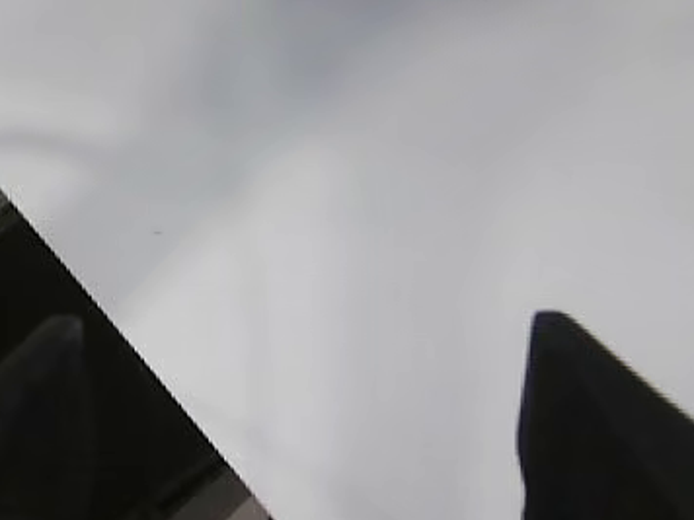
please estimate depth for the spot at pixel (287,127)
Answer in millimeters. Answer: 363
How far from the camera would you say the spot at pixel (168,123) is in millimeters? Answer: 368
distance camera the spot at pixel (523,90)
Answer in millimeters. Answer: 351
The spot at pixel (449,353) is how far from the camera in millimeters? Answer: 369
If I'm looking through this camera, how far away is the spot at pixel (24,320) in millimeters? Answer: 681
